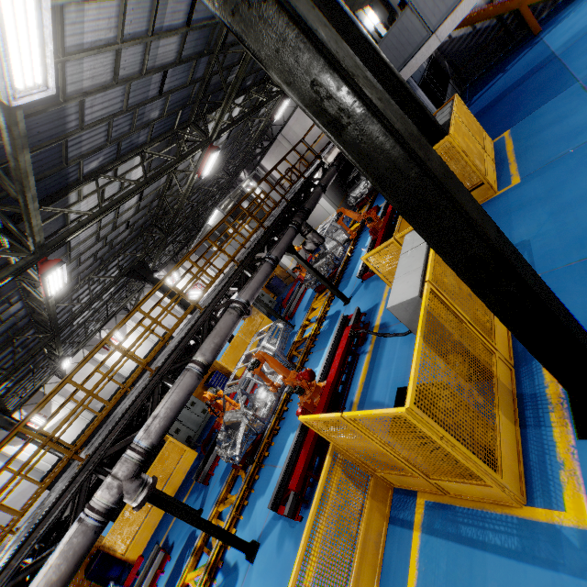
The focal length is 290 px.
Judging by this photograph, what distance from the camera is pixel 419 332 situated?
3688mm

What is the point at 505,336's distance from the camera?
517 cm

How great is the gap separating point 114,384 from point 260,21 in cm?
3046

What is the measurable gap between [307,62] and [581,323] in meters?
5.33

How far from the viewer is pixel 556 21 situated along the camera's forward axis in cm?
1412

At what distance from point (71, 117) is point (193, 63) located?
4476 mm

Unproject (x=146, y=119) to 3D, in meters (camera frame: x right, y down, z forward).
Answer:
(-4.60, -5.44, 9.18)

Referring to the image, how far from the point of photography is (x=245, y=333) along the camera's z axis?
16938 millimetres

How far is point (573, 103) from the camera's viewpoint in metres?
8.48

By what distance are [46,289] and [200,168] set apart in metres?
7.78

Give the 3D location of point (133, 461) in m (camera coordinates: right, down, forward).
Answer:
(-3.04, 3.20, 5.57)

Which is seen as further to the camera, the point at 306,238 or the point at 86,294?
the point at 86,294

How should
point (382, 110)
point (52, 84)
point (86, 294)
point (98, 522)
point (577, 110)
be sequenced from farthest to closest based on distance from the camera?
1. point (86, 294)
2. point (577, 110)
3. point (98, 522)
4. point (52, 84)
5. point (382, 110)

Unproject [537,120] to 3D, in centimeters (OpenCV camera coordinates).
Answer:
(783, -554, 940)

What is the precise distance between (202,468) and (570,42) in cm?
2169

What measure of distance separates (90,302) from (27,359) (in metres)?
3.31

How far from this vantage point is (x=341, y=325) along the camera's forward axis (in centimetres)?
1005

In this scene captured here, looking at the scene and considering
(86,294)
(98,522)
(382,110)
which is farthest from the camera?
(86,294)

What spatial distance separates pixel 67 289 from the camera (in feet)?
44.9

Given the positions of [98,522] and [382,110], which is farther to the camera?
[98,522]

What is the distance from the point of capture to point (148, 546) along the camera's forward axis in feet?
36.3

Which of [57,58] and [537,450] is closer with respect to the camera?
[537,450]

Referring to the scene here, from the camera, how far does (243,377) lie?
9398 mm
